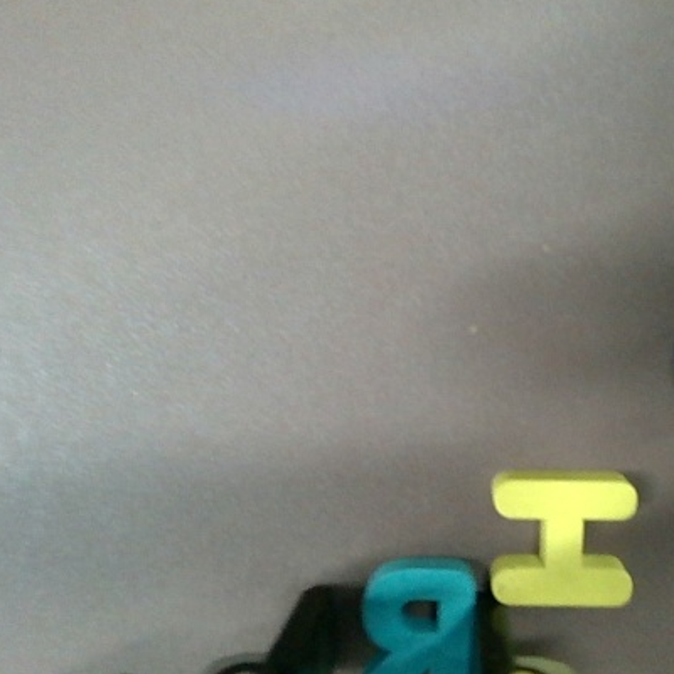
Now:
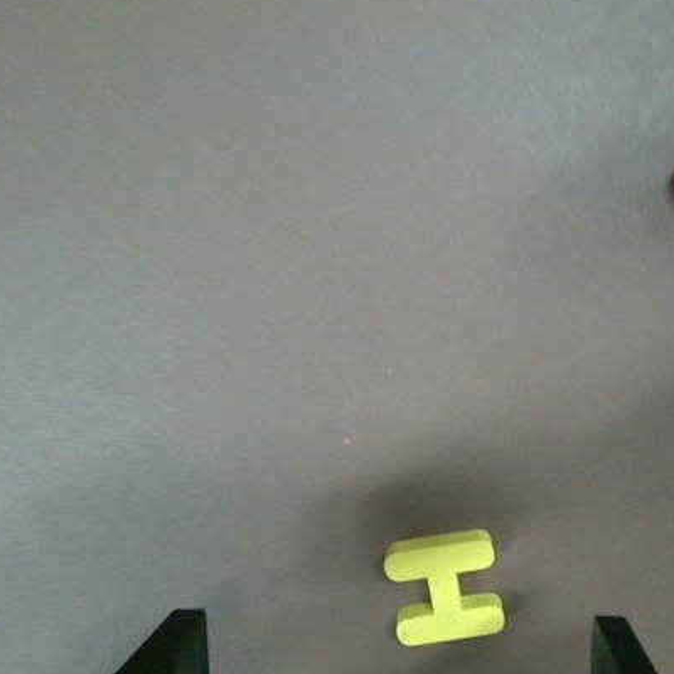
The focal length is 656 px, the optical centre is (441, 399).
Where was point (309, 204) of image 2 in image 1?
[484, 18]
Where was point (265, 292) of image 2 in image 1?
[406, 119]
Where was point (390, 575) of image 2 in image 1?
[499, 509]
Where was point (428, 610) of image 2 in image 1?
[538, 563]
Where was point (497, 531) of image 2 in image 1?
[637, 478]
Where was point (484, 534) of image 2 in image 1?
[622, 478]
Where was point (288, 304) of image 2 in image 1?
[433, 140]
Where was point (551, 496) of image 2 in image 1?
out of view
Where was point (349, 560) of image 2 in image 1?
[443, 483]
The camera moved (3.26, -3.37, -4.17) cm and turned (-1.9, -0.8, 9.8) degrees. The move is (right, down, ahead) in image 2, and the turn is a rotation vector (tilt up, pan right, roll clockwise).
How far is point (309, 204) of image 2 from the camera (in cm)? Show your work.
In image 1: (484, 18)
Lens distortion: small
Without the rotation = (484, 18) rotated by (1.9, 0.8, -9.8) degrees = (425, -14)
Shift in y = -14 - 204 = -218 px
Pixels from centre = -14 - 399 = -413 px
Depth = (focal length · move down - pixels from centre · move ahead) / shift = (656 · (-3.37) - (-413) · (-4.17)) / (-218) = (-2210.72 - 1722.21) / (-218) = -3932.93 / (-218) = 18.0 cm
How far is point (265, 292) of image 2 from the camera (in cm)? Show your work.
In image 1: (406, 119)
Lens distortion: small
Without the rotation = (406, 119) rotated by (1.9, 0.8, -9.8) degrees = (365, 103)
Shift in y = 103 - 292 = -189 px
Pixels from centre = 103 - 399 = -296 px
Depth = (focal length · move down - pixels from centre · move ahead) / shift = (656 · (-3.37) - (-296) · (-4.17)) / (-189) = (-2210.72 - 1234.32) / (-189) = -3445.04 / (-189) = 18.2 cm
